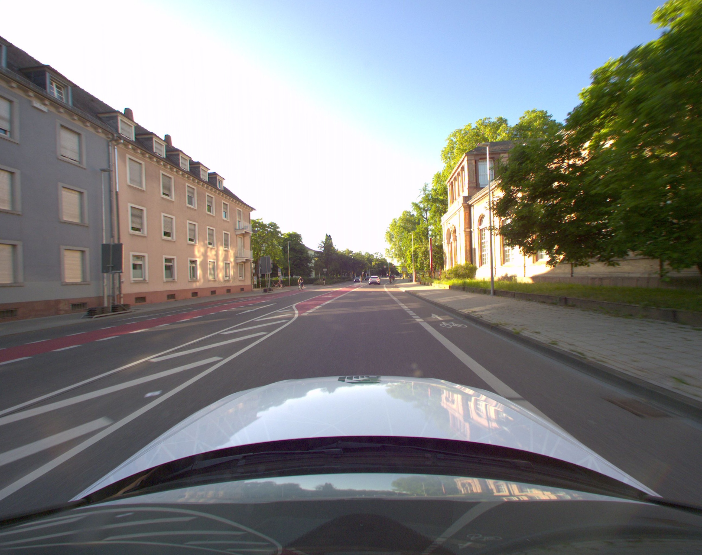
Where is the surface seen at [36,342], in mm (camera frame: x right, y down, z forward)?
(-9092, 1880, 7470)

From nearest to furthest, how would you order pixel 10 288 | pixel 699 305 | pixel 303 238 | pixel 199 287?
pixel 699 305 < pixel 10 288 < pixel 199 287 < pixel 303 238

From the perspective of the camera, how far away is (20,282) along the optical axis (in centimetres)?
1268

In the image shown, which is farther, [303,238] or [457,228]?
[303,238]

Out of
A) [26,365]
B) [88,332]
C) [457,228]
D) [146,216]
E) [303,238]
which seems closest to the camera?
[26,365]

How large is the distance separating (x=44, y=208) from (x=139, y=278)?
22.0 ft

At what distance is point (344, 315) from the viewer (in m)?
10.4

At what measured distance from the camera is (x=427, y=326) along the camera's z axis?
7.84m

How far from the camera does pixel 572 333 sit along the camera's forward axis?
5.87 m

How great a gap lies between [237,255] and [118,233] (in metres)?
14.9

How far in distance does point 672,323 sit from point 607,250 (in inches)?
96.5

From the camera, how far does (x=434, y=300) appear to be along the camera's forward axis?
48.4 feet

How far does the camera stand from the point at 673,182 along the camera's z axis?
19.8ft

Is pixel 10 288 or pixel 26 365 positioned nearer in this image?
pixel 26 365

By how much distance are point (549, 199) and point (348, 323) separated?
8131mm

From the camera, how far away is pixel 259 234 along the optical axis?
4887cm

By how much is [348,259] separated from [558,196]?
69.8m

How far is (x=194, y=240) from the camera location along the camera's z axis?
990 inches

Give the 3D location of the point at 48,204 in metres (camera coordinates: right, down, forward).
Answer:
(-16.15, -3.72, 13.81)

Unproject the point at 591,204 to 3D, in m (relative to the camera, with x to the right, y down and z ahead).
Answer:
(7.42, -2.21, 8.28)

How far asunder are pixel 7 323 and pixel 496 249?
3342cm

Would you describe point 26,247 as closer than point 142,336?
No

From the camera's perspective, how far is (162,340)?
6793mm
